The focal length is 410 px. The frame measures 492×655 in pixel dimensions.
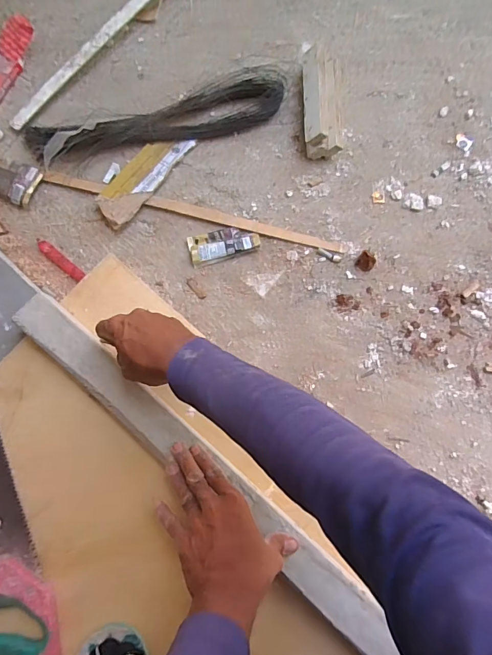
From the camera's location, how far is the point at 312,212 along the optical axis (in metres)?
0.687

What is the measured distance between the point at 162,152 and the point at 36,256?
276 millimetres

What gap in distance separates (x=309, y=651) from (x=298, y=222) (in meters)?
0.609

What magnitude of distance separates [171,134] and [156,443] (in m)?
0.516

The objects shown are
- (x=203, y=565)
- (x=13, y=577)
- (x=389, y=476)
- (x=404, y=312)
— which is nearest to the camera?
(x=389, y=476)

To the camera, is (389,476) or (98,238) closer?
(389,476)

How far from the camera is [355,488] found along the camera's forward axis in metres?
0.273

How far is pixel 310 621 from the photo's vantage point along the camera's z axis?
524 mm

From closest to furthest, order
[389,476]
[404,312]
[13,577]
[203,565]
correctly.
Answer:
[389,476] → [203,565] → [13,577] → [404,312]

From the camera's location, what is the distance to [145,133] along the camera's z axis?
694mm

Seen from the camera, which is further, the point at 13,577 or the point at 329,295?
the point at 329,295

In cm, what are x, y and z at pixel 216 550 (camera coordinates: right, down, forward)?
(-3.0, 22.1, 40.3)

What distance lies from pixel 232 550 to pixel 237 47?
811 millimetres

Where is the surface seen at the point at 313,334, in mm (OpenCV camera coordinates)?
(108, 11, 654)

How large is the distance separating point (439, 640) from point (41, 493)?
486mm

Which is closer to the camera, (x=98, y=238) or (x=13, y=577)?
(x=13, y=577)

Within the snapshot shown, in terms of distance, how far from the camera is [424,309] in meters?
0.656

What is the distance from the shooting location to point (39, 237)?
678mm

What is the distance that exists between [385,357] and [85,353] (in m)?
0.445

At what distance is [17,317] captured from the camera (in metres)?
0.535

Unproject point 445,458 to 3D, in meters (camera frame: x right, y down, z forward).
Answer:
(0.301, 0.197, 0.615)

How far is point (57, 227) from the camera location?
2.246ft

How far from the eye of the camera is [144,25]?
74.8 centimetres
